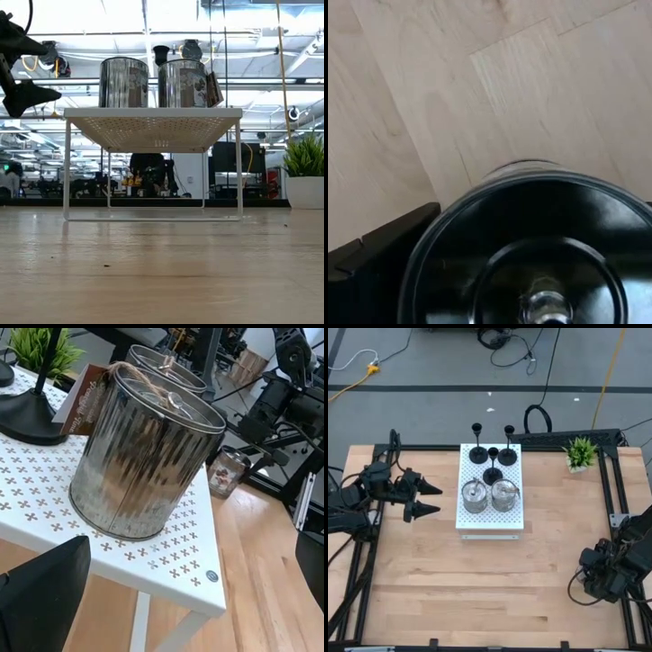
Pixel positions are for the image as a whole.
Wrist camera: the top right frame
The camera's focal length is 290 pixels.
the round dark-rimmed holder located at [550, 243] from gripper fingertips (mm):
37
